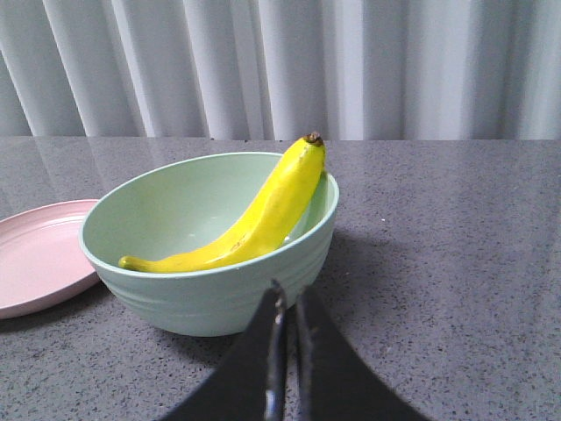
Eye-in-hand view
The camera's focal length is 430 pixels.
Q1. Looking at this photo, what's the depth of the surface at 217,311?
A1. ~0.273 m

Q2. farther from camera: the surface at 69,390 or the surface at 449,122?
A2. the surface at 449,122

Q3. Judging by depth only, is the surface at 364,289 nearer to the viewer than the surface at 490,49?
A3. yes

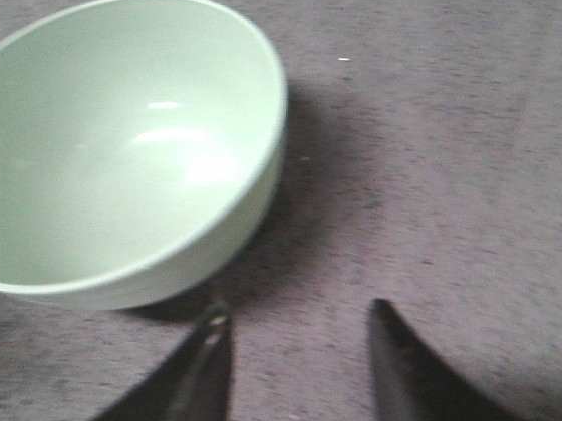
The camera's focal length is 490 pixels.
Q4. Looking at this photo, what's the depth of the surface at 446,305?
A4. ~0.267 m

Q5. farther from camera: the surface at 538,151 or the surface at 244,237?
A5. the surface at 538,151

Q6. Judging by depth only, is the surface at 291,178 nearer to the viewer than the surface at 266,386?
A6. no

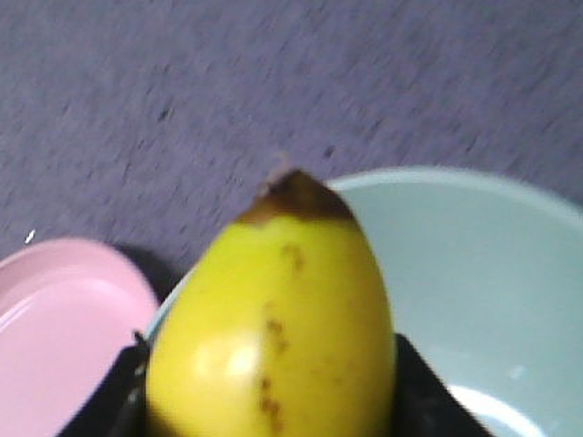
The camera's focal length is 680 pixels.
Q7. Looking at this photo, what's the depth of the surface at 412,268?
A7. ~0.260 m

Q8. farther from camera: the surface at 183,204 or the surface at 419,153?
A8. the surface at 183,204

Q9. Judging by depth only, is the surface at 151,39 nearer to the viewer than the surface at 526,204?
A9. no

